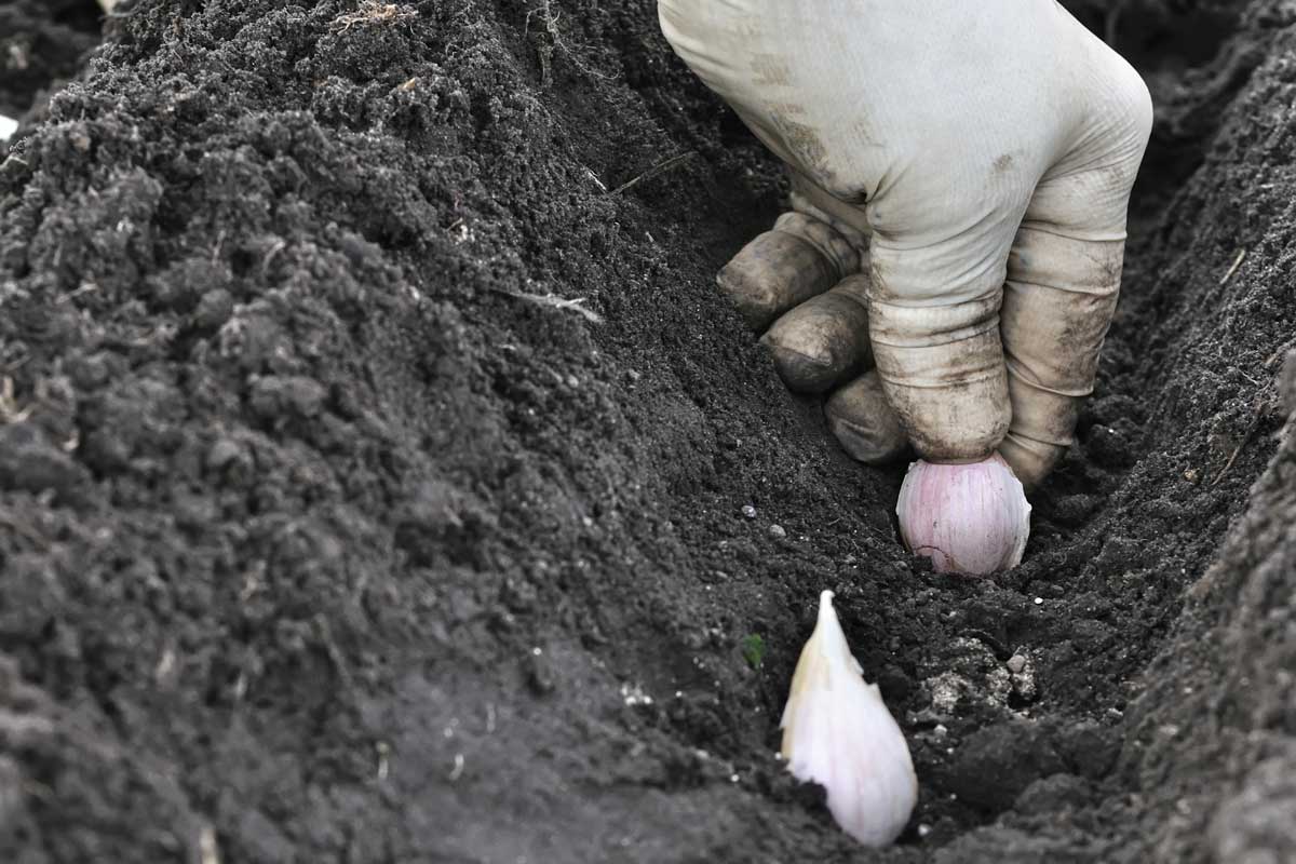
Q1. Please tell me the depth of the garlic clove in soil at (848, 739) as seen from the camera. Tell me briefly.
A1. 0.298 m from the camera.

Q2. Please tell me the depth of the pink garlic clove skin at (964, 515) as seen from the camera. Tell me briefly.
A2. 0.363 m from the camera.

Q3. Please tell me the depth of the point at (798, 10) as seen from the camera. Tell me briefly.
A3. 0.339 m from the camera.

